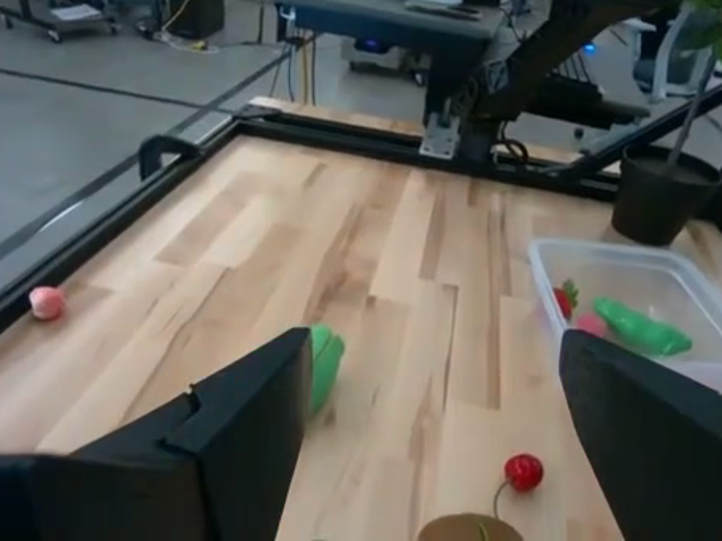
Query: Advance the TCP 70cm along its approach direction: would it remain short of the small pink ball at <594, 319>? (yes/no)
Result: no
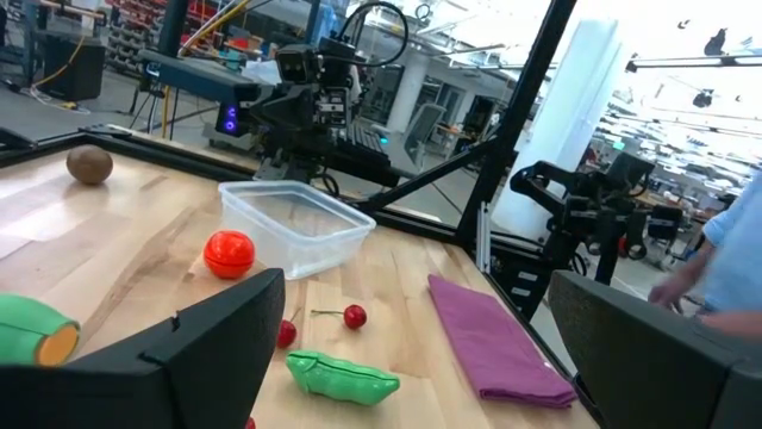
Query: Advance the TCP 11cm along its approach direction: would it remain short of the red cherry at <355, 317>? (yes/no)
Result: yes
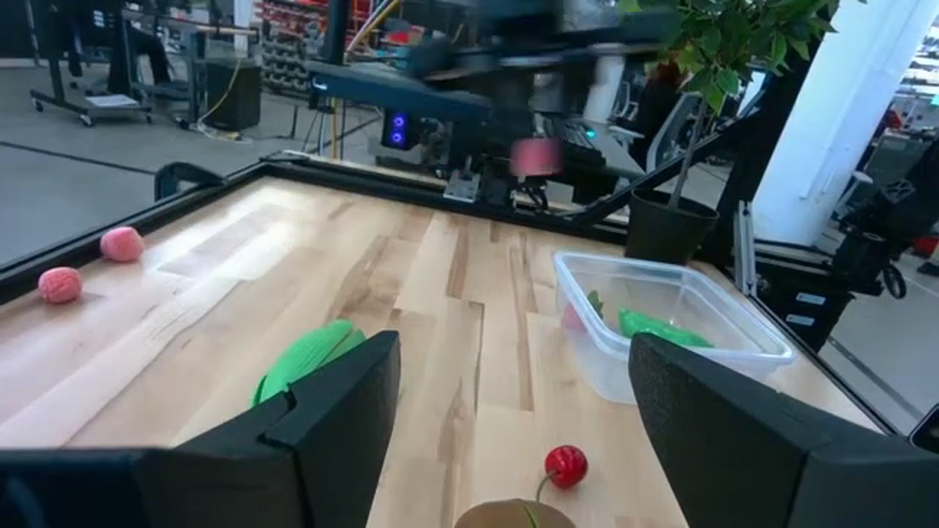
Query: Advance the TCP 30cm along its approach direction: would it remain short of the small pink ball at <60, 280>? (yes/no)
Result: no
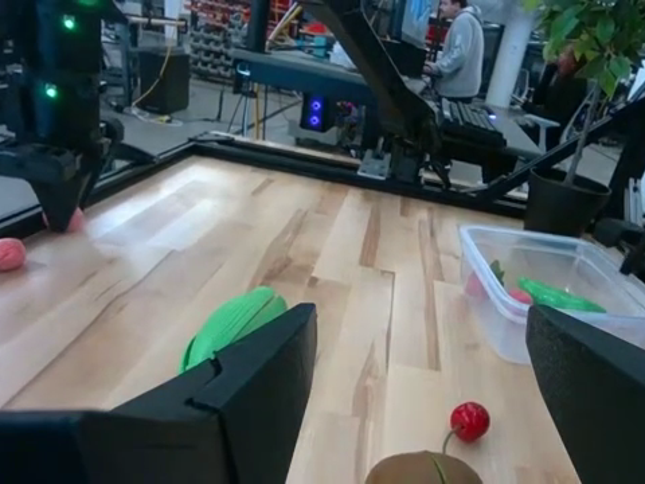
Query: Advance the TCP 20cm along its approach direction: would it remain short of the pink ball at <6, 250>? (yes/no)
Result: yes
